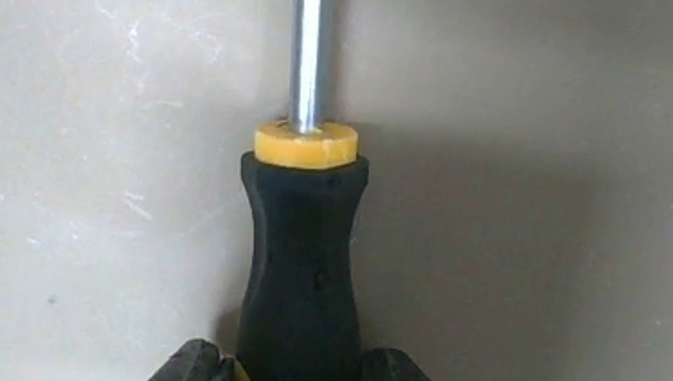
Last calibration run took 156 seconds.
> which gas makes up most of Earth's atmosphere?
nitrogen
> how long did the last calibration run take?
It took 156 seconds.
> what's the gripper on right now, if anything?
black tool handle, looks like a screwdriver
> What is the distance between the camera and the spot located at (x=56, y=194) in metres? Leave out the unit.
0.142
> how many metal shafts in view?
just one
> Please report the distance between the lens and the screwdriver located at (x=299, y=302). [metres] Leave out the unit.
0.125
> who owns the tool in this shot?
can't tell from a photo
